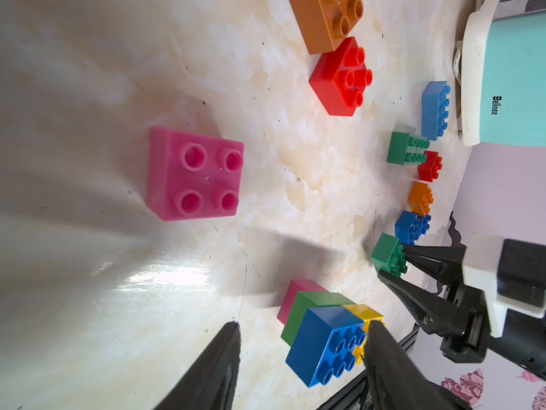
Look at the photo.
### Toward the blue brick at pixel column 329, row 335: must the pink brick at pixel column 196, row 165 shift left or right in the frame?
Right

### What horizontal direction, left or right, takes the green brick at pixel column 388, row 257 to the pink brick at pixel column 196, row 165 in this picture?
Left

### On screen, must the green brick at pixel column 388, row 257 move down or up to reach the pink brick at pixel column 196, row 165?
Up

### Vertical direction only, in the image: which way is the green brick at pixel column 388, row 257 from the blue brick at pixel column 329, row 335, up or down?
Up

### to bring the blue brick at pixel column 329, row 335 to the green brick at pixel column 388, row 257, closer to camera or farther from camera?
Farther

